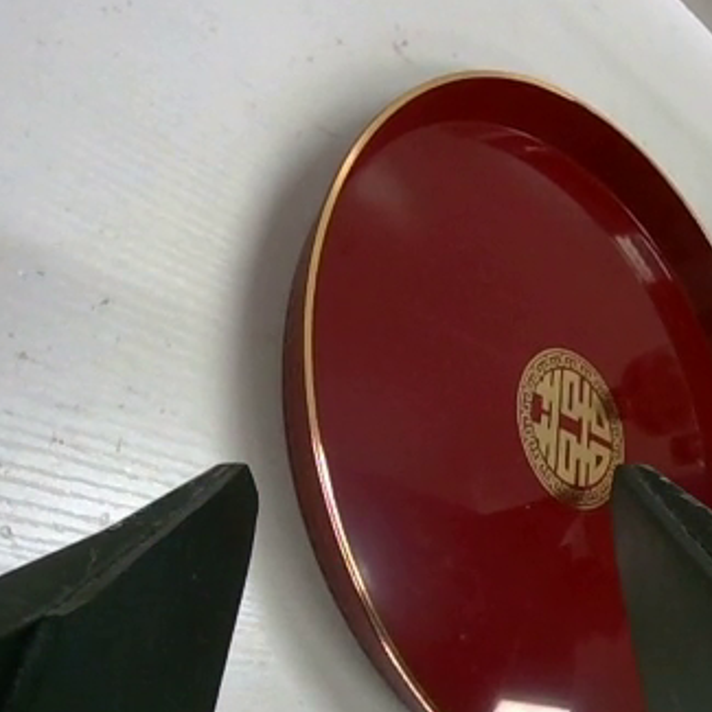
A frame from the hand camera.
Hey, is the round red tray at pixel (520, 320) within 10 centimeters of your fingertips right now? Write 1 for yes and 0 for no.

0

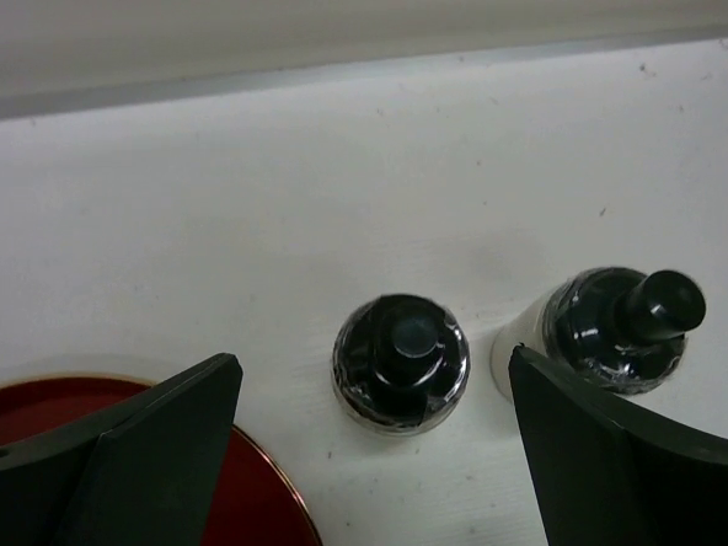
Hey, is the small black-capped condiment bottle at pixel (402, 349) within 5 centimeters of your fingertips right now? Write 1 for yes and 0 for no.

1

